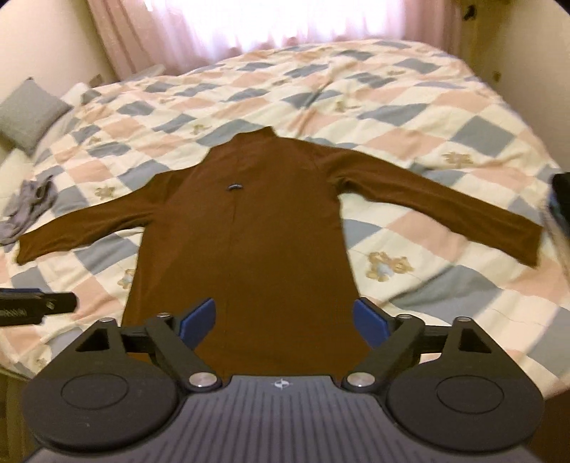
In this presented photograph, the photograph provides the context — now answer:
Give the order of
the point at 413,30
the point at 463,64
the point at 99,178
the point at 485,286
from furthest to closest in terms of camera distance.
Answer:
the point at 413,30, the point at 463,64, the point at 99,178, the point at 485,286

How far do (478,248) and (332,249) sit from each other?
10.77 inches

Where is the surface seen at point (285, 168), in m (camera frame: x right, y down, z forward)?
(-0.001, -0.158, 0.545)

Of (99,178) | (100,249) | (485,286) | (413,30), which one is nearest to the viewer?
(485,286)

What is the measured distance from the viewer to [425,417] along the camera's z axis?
4.2 centimetres

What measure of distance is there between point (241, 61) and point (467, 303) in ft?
4.08

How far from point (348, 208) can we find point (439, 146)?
0.31m

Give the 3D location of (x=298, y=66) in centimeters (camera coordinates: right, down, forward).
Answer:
(4.7, -69.9, 88.6)

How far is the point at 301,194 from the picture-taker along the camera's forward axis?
500mm

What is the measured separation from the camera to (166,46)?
4.366ft

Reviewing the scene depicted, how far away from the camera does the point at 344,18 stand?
4.106 ft

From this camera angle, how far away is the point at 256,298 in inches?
15.48

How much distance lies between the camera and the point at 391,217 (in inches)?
17.26

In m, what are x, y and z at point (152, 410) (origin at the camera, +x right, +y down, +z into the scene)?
(-0.028, 0.035, 0.044)

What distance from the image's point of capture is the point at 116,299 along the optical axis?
1.450 feet

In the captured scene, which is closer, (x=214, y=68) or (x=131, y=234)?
(x=131, y=234)

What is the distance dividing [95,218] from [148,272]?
271mm

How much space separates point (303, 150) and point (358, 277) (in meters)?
0.33

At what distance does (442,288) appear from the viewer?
37.0cm

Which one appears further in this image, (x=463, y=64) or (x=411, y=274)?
(x=463, y=64)

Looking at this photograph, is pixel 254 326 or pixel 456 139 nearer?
pixel 254 326

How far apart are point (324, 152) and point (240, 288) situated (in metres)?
0.34

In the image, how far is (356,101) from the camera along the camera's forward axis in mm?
695
